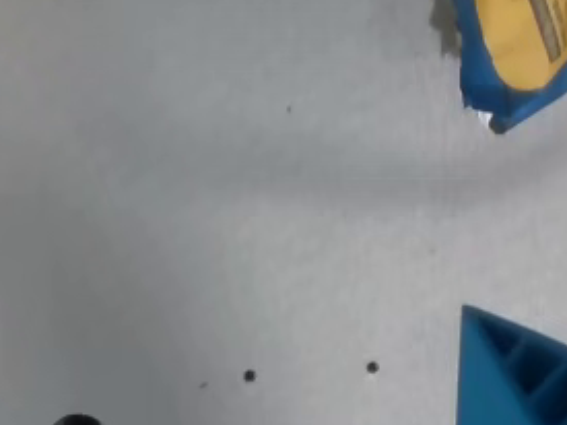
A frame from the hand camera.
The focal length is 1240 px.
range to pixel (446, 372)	36.6 centimetres
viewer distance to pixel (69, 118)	33.3 centimetres
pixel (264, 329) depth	35.8 centimetres
